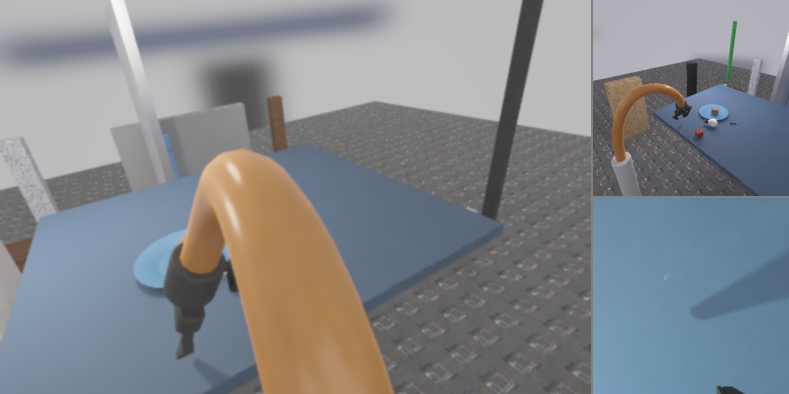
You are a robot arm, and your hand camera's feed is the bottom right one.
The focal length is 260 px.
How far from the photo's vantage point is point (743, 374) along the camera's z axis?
0.18 metres

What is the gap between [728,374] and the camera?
180mm

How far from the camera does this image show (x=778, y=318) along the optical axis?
0.15 metres

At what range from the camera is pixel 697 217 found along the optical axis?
13.5 centimetres

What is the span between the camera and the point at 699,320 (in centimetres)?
16.4

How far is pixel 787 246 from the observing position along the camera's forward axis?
13.5 cm

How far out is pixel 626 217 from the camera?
141 mm

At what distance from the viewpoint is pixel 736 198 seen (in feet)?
0.42
